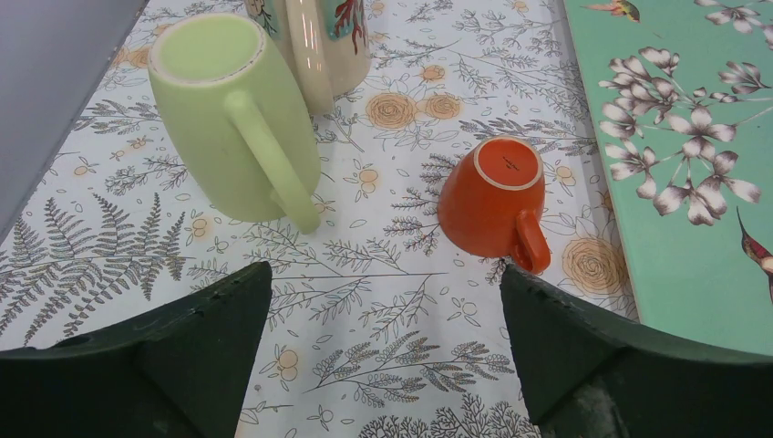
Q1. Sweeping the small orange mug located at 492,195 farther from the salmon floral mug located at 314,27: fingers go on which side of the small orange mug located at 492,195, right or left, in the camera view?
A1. left

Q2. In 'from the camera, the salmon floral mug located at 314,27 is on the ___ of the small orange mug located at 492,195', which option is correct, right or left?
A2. left

